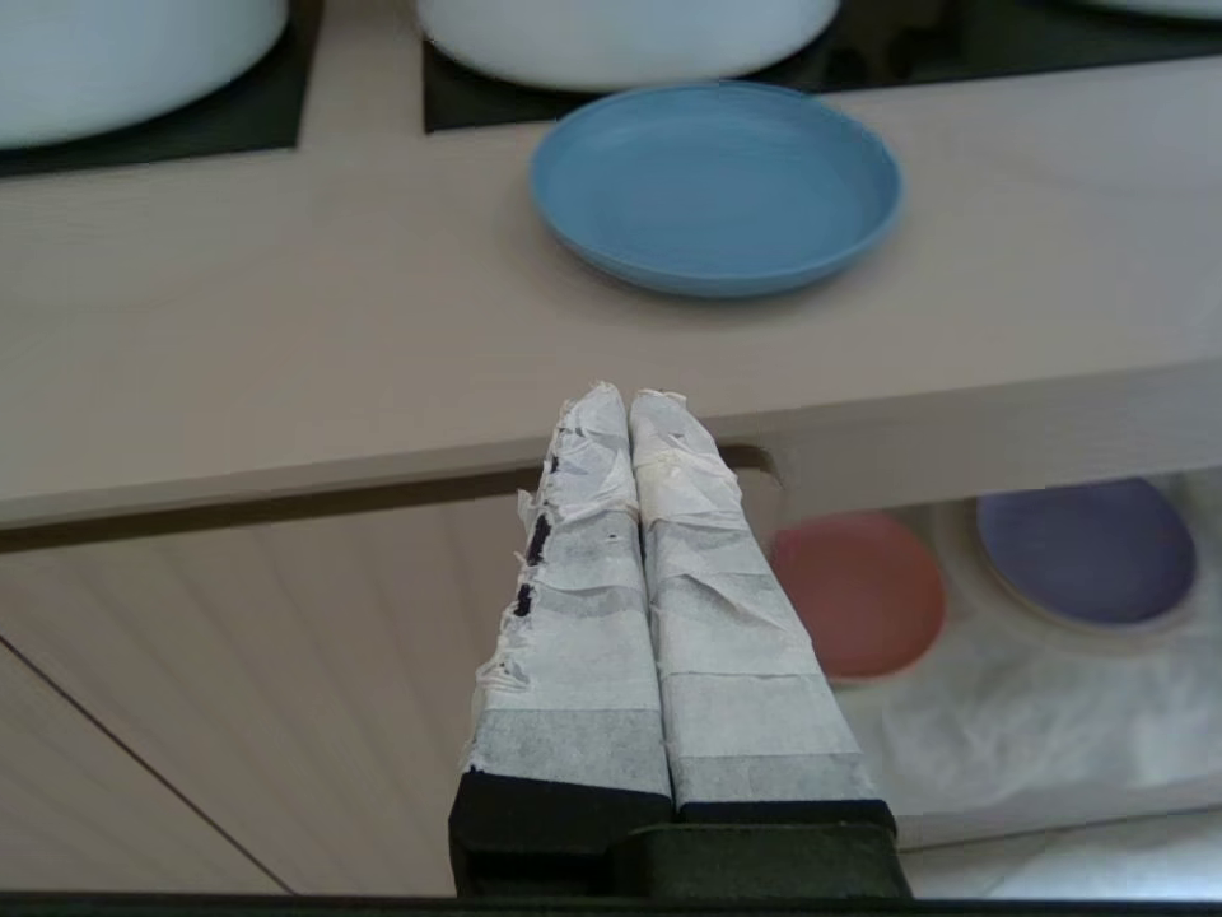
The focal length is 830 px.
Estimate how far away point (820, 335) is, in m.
0.391
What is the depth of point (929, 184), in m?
0.470
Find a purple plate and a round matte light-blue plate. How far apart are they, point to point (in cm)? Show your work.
Purple plate: at (1091, 545), depth ≈ 78.8 cm
Round matte light-blue plate: at (717, 189), depth ≈ 46.5 cm
Offset across the image ≈ 48.2 cm
Depth offset = 78.8 - 46.5 = 32.3 cm
Distance = sqrt(offset across the image^2 + depth offset^2) = sqrt(48.2^2 + 32.3^2) = 58.0 cm
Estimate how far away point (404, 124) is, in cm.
54.2
